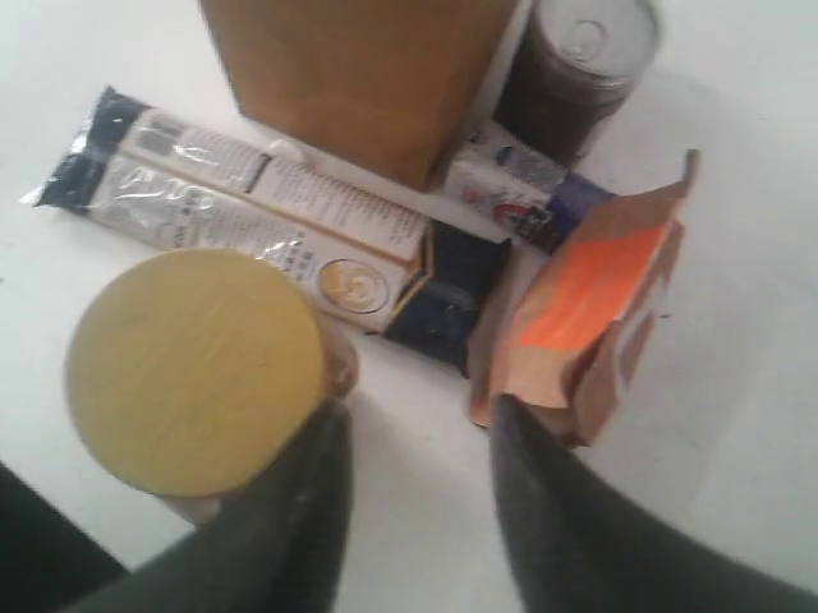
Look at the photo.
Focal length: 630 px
Question: In the left-right direction, how far is the jar located at (x=192, y=363) from the fingers, in centimeters? A rough figure will do.
Answer: 8 cm left.

Question: State the lateral offset of the pouch located at (x=596, y=300) with respect to the gripper tips. (Unit: centimeters) A rough figure will do.
Answer: 8 cm right.

Question: What is the forward (approach-axis) distance from the jaw tips to the pouch located at (x=596, y=300), in centimeters? A rough figure will do.
Answer: 14 cm.

Question: Question for the scene: gripper goes 30 cm ahead in its facing direction — is the jar located at (x=192, y=363) still beyond it?
Answer: No.

